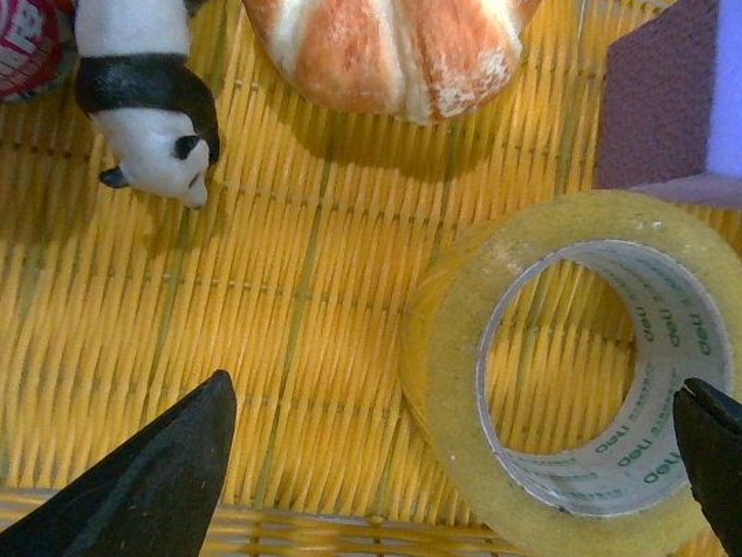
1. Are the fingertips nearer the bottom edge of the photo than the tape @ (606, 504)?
No.
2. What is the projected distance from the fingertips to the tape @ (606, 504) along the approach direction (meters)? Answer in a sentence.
The remaining forward travel before the fingers are even with the tape @ (606, 504) is 0.030 m.
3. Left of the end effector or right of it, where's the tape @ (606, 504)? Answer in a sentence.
To grasp the tape @ (606, 504), the jaws have to slide right.
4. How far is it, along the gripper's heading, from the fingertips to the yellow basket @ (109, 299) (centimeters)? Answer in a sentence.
The along-axis distance from the fingertips to the yellow basket @ (109, 299) works out to 8.1 cm.
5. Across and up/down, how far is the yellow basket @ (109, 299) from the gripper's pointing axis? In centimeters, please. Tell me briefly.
Move 10.9 cm left and 3.1 cm down.
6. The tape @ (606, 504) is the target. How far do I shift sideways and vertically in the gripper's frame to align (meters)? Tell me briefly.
It's 0.053 m right and 0.070 m down.
